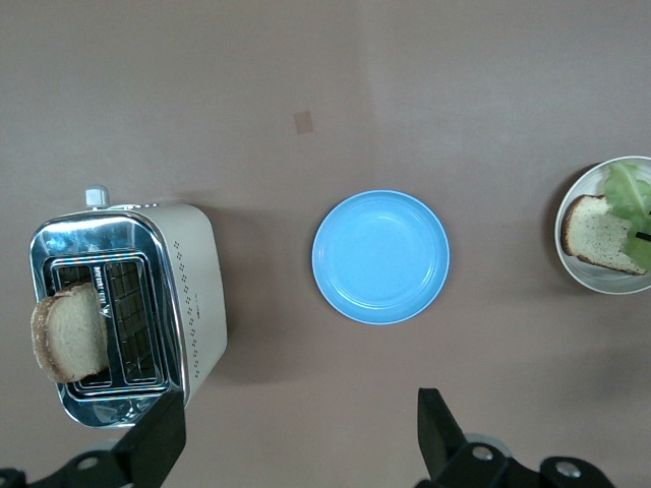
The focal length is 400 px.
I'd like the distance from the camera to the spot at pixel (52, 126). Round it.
Roughly 0.58 meters from the viewpoint.

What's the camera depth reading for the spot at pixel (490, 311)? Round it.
It's roughly 0.61 meters from the lens.

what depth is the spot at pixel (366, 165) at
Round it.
Roughly 0.58 meters from the viewpoint.

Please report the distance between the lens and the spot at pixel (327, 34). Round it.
The camera is 0.55 meters from the spot at pixel (327, 34).

